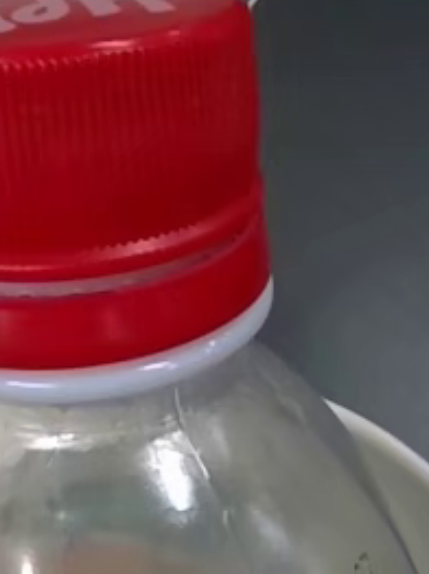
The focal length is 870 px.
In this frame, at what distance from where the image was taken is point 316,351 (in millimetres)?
1291

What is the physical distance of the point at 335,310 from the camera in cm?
131.8

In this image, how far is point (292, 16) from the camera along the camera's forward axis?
5.151 feet

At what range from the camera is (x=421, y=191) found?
55.30 inches

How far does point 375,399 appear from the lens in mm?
1256

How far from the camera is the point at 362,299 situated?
1325 mm

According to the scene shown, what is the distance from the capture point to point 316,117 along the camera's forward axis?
4.839ft
